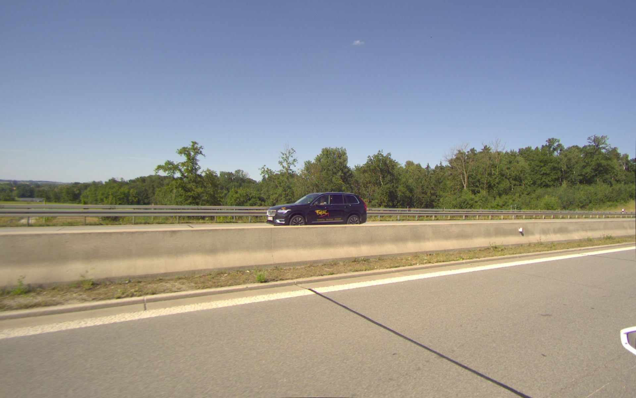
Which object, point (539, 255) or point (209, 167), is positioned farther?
point (209, 167)

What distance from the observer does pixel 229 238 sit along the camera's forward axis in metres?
6.58

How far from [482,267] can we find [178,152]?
64.5 metres

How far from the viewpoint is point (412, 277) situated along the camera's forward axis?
6.54 m

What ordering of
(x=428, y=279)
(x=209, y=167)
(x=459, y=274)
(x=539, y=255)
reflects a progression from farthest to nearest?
(x=209, y=167)
(x=539, y=255)
(x=459, y=274)
(x=428, y=279)

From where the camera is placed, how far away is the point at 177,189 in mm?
62203

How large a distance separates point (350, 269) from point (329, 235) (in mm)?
1075

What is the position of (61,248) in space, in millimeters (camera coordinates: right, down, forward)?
(-4131, 725, 5207)

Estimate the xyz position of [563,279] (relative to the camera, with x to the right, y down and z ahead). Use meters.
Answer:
(4.94, 1.51, 6.61)

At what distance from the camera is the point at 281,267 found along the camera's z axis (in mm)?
6972

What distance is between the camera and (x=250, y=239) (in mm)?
6816

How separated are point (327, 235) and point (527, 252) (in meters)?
6.95

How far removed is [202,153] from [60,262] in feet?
208

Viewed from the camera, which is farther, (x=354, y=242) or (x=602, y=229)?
(x=602, y=229)

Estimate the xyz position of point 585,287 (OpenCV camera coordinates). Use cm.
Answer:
(488, 151, 599)

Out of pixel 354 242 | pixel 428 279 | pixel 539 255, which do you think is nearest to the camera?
pixel 428 279

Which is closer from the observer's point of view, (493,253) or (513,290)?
(513,290)

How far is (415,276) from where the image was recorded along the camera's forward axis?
6579 mm

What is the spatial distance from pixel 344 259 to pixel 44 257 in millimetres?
5591

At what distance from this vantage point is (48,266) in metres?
5.09

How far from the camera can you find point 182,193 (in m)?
61.3

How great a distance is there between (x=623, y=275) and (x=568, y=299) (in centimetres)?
318

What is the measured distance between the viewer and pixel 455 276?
21.8ft
